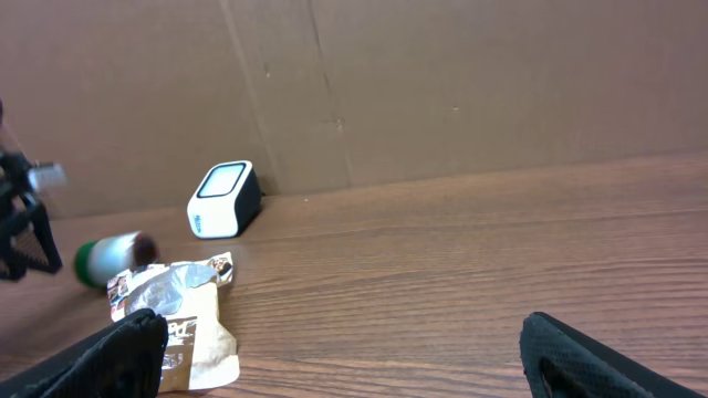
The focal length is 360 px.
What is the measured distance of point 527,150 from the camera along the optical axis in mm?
569

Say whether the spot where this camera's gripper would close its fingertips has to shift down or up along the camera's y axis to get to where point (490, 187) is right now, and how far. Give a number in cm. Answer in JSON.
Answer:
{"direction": "up", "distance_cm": 5.0}

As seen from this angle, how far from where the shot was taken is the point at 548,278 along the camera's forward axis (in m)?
0.352

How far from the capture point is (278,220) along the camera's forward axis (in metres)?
0.600

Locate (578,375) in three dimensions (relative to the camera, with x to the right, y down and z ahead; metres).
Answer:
(0.049, 0.038, 0.076)

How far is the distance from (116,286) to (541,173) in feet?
1.987

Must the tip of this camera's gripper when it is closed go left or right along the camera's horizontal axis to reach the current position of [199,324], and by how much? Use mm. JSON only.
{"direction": "left", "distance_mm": 141}

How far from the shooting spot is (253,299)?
42.1 centimetres

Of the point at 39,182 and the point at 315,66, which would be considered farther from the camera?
the point at 315,66

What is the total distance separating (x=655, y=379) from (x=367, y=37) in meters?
0.554

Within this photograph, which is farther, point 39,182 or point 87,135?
point 87,135

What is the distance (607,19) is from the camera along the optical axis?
46.9cm

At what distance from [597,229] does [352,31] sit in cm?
42.5

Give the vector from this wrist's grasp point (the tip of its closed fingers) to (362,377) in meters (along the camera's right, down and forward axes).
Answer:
(0.010, 0.115, 0.202)

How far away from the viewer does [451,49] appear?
52.5cm

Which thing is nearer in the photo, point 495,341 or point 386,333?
point 495,341

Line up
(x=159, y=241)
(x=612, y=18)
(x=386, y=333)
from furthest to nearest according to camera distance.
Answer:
(x=159, y=241) > (x=612, y=18) > (x=386, y=333)

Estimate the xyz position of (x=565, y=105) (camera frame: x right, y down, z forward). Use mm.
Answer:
(318, -136, 527)

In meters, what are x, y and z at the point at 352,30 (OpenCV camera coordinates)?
(0.002, -0.254, 0.544)

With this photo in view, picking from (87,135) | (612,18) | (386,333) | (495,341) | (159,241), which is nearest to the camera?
(495,341)

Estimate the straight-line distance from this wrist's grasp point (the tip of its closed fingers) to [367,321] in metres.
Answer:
0.272

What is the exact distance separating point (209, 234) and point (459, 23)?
49.8 cm

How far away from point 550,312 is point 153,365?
1.072 ft

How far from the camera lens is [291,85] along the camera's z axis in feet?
1.979

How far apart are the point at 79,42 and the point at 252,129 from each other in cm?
36.2

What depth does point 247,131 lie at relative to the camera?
0.661 m

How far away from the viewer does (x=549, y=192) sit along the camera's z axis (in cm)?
49.6
